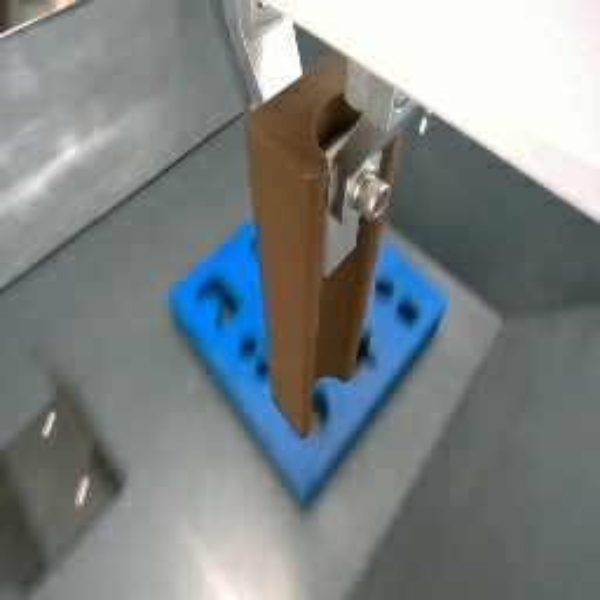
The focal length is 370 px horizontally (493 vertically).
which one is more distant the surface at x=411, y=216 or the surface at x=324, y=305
The surface at x=411, y=216.
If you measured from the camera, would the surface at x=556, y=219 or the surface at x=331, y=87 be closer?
The surface at x=331, y=87.
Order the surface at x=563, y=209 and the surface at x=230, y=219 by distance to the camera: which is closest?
The surface at x=563, y=209.
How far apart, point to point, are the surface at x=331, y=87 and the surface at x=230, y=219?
~17.2in.
